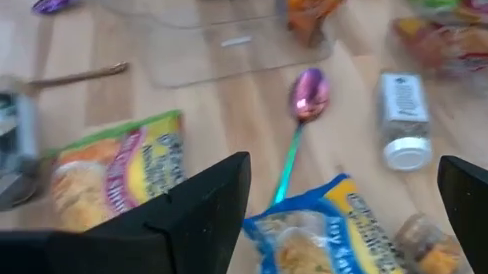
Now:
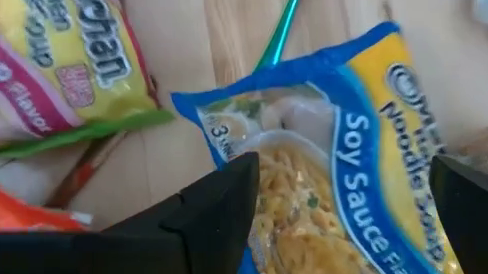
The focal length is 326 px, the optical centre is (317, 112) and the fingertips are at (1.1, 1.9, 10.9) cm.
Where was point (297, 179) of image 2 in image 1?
[308, 255]
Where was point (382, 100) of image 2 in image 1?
[346, 211]
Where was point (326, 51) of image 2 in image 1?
[311, 191]
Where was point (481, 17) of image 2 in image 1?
[389, 165]
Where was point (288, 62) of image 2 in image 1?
[291, 198]
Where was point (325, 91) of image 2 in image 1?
[315, 209]
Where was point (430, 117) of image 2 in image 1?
[374, 219]
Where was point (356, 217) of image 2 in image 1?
out of view
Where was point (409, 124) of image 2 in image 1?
[362, 221]
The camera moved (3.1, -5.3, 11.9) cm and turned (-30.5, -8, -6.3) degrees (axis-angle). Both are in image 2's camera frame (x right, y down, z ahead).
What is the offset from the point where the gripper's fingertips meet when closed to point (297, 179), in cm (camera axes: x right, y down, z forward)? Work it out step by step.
In image 1: (308, 255)
Lens distortion: small
Corrected for the turn = (308, 255) rotated by (30.5, 8, 6.3) degrees = (348, 74)
Parallax in y = 74 - 179 = -105 px
Pixels from centre = 74 - 112 = -38 px
Depth = (focal length * move down - pixels from centre * move ahead) / parallax = (326 * (-5.3) - (-38) * 11.9) / (-105) = (-1727.8 - (-452.2)) / (-105) = -1275.6 / (-105) = 12.1 cm
Right of the camera = (x - centre x) * depth / focal length = (297 - 317) * 12.1 / 326 = -0.7 cm
Down from the camera = (y - centre y) * depth / focal length = (179 - 112) * 12.1 / 326 = 2.5 cm
From the fingertips = (right, down, depth) - fingertips = (-0.7, 2.5, 12.1) - (1.1, 1.9, 10.9) = (-1.8, 0.6, 1.2) cm
Between the fingers? maybe
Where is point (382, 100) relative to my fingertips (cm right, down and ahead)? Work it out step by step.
In image 1: (346, 211)
Lens distortion: small
Corrected for the turn = (346, 211) rotated by (30.5, 8, 6.3) degrees = (391, 39)
Parallax in y = 39 - 100 = -61 px
Pixels from centre = 39 - 112 = -73 px
Depth = (focal length * move down - pixels from centre * move ahead) / parallax = (326 * (-5.3) - (-73) * 11.9) / (-61) = (-1727.8 - (-868.7)) / (-61) = -859.1 / (-61) = 14.1 cm
Right of the camera = (x - centre x) * depth / focal length = (382 - 317) * 14.1 / 326 = 2.8 cm
Down from the camera = (y - centre y) * depth / focal length = (100 - 112) * 14.1 / 326 = -0.5 cm
From the fingertips = (right, down, depth) - fingertips = (2.8, -0.5, 14.1) - (1.1, 1.9, 10.9) = (1.7, -2.4, 3.2) cm
Between the fingers? no
